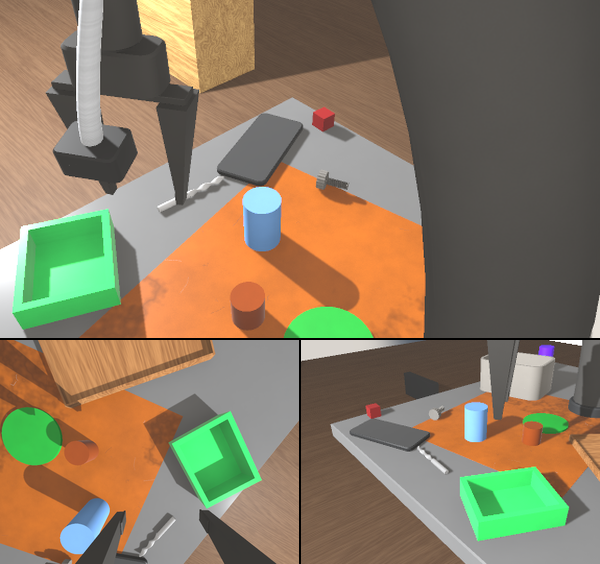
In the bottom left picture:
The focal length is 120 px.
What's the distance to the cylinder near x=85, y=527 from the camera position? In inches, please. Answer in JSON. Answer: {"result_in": 5.7}
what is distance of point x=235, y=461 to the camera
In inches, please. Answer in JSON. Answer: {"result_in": 7.7}
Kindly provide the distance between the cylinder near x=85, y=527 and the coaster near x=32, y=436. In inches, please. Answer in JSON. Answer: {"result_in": 6.1}
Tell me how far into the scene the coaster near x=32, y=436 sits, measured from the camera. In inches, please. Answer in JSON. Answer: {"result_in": 7.2}
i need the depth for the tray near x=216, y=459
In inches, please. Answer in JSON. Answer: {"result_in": 7.6}
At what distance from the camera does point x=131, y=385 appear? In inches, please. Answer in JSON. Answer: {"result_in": 7.0}
